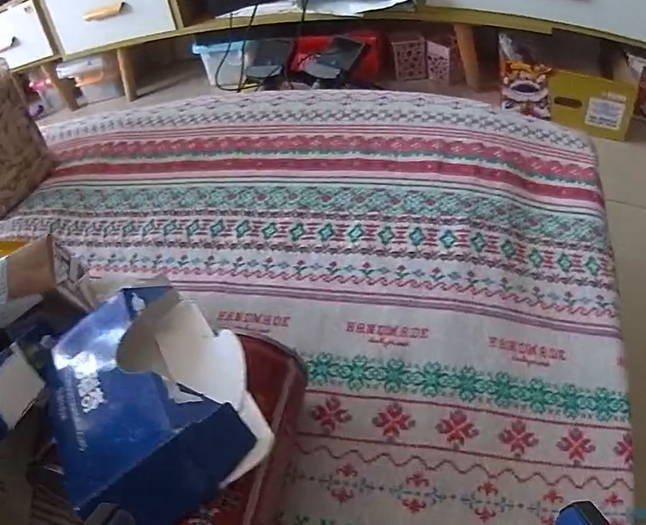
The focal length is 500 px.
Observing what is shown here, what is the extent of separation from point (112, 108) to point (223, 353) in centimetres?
130.5

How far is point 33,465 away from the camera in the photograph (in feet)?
0.558

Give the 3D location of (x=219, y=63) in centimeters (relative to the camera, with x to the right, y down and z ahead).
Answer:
(-24.5, -48.3, 111.8)

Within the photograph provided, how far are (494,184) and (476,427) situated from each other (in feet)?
0.561

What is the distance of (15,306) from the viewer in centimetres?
20.7

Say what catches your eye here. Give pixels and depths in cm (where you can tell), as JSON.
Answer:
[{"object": "blue box", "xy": [149, 419], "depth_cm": 14.9}, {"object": "red can", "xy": [278, 412]}]

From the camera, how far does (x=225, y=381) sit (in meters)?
0.165

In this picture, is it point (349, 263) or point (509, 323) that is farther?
point (349, 263)

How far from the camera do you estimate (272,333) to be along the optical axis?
0.827 feet

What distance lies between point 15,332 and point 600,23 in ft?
3.405

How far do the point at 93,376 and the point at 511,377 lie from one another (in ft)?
0.595

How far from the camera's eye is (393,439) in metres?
0.202

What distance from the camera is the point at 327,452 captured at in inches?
7.99

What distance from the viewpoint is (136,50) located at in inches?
48.18

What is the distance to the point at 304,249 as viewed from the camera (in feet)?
0.959

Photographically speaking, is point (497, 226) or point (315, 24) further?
point (315, 24)

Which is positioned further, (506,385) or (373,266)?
(373,266)

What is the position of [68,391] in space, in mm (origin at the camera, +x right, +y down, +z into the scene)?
(-98, 45, 170)
